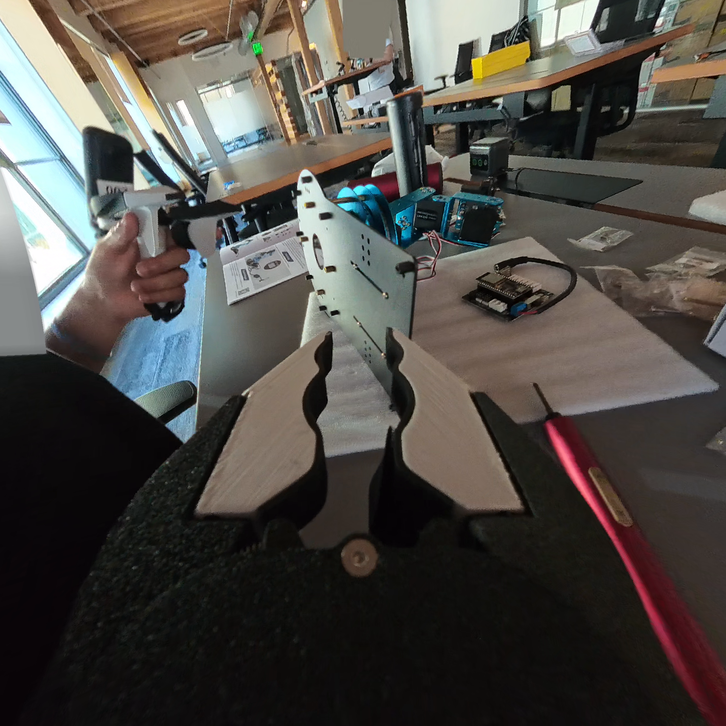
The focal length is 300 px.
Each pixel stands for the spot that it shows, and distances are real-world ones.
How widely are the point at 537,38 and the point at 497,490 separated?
19.529 ft

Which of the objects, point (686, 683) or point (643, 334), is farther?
point (643, 334)

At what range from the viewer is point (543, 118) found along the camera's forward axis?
1914 millimetres

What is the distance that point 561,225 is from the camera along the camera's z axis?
42.0 cm

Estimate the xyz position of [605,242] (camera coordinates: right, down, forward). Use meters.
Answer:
(0.285, -0.142, 0.359)

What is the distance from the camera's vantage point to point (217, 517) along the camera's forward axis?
0.06m

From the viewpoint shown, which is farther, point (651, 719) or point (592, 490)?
point (592, 490)

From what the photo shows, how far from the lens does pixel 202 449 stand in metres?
0.08

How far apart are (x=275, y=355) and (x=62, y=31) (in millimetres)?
5626

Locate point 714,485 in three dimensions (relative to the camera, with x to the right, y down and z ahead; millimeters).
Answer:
(192, 67, 167)

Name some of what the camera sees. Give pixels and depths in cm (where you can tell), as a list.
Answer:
- red screwdriver [612, 510]: 15.5 cm
- black cylinder [409, 145]: 49.3 cm
- black cable [573, 282]
- foam sheet [550, 353]: 25.8 cm
- grey table [251, 353]: 38.2 cm
- booklet [259, 262]: 61.3 cm

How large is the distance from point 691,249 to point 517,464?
16.10 inches

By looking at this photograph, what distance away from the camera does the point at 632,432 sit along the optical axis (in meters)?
0.20

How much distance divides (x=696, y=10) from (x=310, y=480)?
4.89 metres

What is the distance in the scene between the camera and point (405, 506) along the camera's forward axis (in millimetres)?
75

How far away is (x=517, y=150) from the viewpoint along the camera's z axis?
320.7 cm

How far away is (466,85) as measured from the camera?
1895 mm

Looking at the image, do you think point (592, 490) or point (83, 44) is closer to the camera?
point (592, 490)
